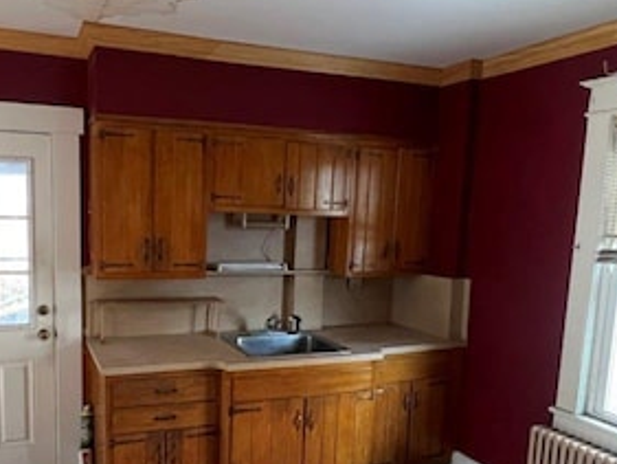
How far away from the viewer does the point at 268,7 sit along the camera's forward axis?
2534mm

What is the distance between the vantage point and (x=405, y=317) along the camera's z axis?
3954 millimetres

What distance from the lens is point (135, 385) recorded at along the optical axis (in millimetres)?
2615

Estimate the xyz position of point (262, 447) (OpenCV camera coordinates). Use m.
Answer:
(-0.26, 1.14, 2.90)

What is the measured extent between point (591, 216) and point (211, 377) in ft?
6.37

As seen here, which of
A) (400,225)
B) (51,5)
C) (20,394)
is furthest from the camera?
(400,225)

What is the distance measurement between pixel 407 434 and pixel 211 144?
2.02 m

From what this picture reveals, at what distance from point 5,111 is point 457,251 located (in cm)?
264

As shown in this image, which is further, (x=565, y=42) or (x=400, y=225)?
(x=400, y=225)

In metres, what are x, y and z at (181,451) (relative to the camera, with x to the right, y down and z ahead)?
(-0.66, 1.12, 2.74)

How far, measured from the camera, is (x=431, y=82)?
3.67 metres

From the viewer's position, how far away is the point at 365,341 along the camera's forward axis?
342cm

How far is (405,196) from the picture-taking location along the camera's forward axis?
3645 mm

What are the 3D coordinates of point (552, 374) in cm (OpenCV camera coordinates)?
(119, 73, 301)

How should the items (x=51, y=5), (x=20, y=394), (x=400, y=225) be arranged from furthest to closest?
(x=400, y=225) > (x=20, y=394) > (x=51, y=5)

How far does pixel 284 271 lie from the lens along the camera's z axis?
3475mm

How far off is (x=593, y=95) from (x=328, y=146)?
50.4 inches

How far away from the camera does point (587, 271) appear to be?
113 inches

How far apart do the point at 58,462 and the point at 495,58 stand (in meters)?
3.32

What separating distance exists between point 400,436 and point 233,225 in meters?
1.59

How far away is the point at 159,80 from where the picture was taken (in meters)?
2.90
